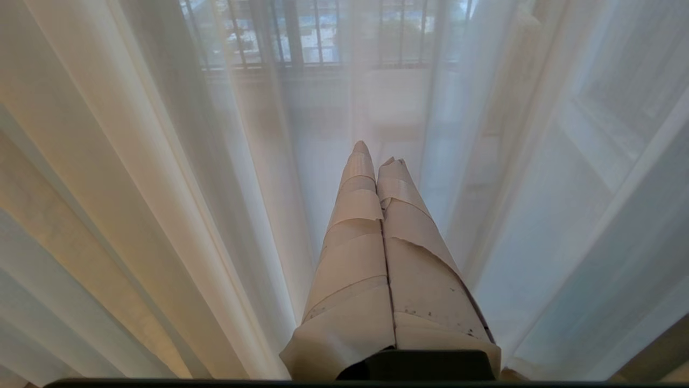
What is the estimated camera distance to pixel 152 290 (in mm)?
713

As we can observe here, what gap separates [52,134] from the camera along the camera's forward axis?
468 mm

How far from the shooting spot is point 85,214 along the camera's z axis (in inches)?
21.83

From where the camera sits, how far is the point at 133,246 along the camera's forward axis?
63.3 centimetres

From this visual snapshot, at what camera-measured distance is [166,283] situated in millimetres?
722

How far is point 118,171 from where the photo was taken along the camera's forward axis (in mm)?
545

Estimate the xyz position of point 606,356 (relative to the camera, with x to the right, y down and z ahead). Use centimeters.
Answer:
(69.9, 42.3, 92.9)

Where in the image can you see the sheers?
(162, 161)

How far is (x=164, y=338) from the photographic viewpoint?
806 mm

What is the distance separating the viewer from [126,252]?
0.633 m
